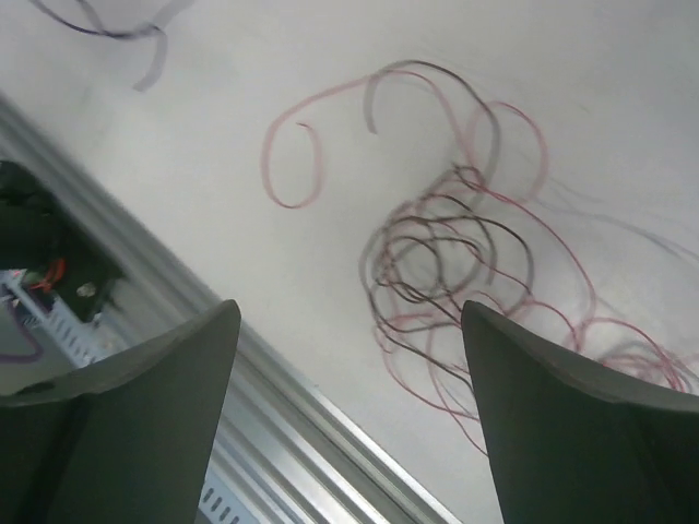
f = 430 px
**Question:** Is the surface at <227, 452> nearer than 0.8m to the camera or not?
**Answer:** Yep.

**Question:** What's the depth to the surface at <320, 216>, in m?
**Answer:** 0.324m.

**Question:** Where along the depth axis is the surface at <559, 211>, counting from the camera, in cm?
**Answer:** 26.7cm.

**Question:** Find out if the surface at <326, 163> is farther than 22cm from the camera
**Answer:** Yep.

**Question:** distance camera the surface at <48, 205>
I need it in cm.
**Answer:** 41.1cm.

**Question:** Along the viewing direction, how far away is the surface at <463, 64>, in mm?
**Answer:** 284mm.

